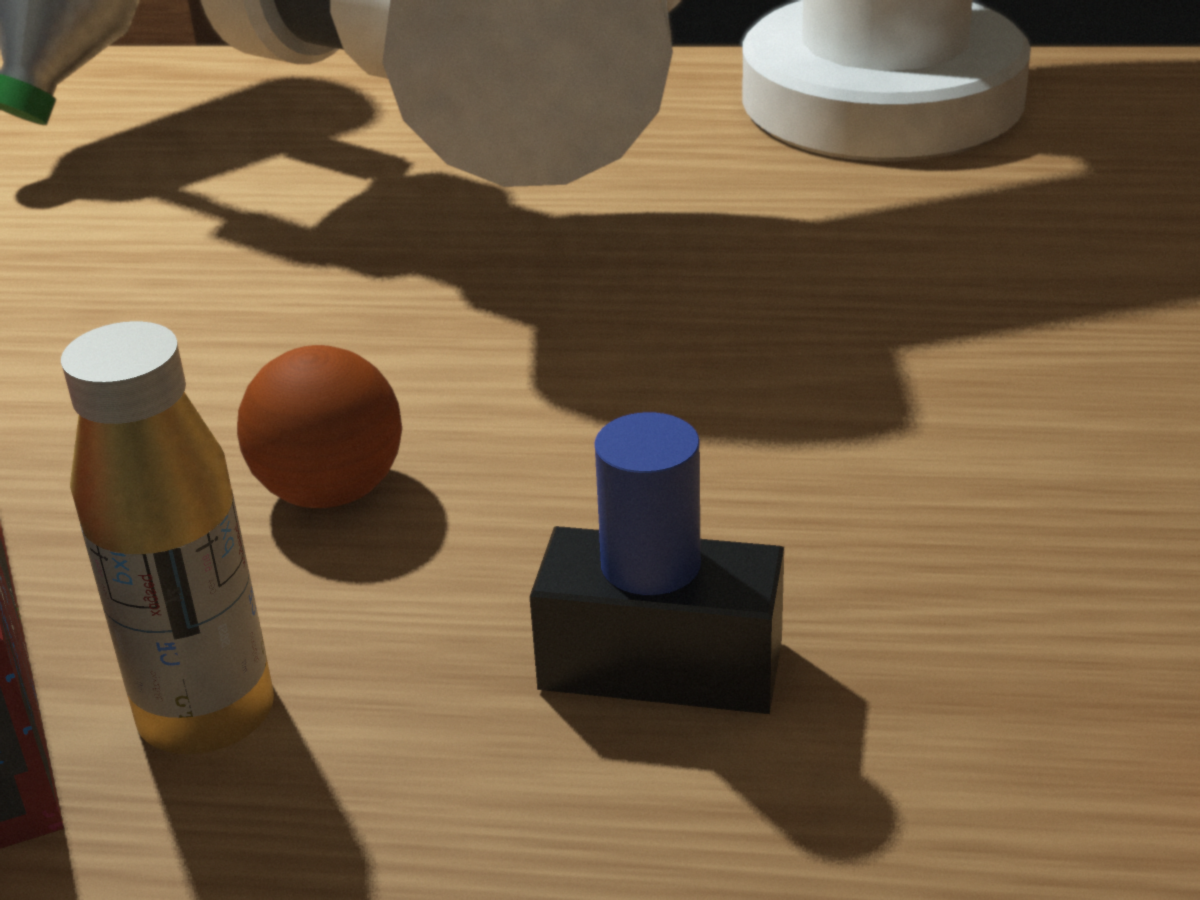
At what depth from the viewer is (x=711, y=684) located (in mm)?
501

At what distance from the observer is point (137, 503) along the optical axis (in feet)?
1.476

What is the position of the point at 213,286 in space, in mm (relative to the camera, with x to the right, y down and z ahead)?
(-167, -71, 734)

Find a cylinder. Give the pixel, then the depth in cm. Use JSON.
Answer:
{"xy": [648, 502], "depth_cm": 47.2}

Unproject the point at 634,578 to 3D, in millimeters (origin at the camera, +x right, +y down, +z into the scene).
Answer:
(10, 37, 488)

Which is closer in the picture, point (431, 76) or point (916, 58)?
point (431, 76)

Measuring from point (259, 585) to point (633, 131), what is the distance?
0.225 meters

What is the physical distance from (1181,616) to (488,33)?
12.50 inches

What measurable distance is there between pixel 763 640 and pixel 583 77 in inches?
9.81

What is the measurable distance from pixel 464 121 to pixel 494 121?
0.011 meters

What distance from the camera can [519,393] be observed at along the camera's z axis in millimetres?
654

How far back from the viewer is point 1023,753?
0.488 meters

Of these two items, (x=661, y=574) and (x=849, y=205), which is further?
(x=849, y=205)

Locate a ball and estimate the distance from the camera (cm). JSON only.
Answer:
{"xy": [319, 426], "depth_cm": 56.2}

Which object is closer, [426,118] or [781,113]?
[426,118]

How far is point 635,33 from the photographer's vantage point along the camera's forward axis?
2.050 ft

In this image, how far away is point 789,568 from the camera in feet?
1.840

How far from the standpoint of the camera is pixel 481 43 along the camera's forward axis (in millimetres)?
626

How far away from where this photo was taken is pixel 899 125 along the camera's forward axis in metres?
0.791
